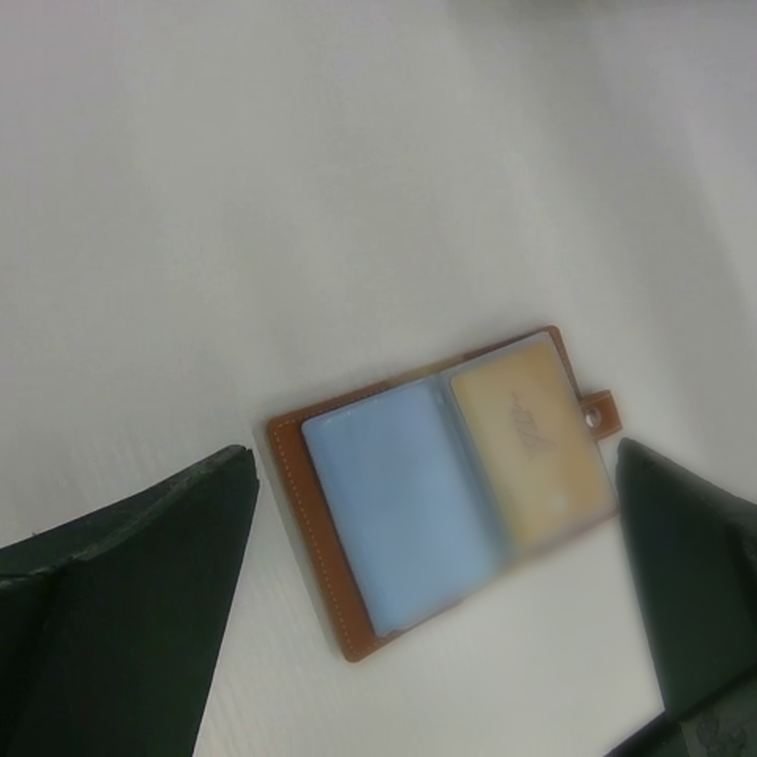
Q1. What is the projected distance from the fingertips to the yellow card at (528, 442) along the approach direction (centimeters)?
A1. 8.4 cm

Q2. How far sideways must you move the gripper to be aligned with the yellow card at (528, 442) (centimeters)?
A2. right by 4.5 cm

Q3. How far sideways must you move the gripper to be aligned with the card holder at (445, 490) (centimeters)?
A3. right by 0.6 cm

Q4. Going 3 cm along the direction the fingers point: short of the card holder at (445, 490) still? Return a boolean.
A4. true

